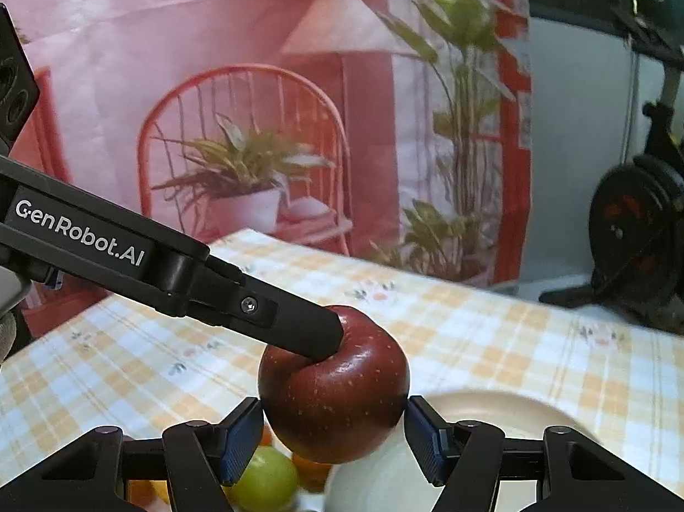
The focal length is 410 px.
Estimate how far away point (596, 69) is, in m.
1.059
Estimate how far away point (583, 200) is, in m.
1.289
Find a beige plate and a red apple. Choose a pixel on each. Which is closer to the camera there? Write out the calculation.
Beige plate: pixel (385, 483), depth ≈ 26.4 cm
Red apple: pixel (335, 408), depth ≈ 12.6 cm
Comparison: 12.6 < 26.4
Closer: red apple
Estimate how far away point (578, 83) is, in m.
1.091
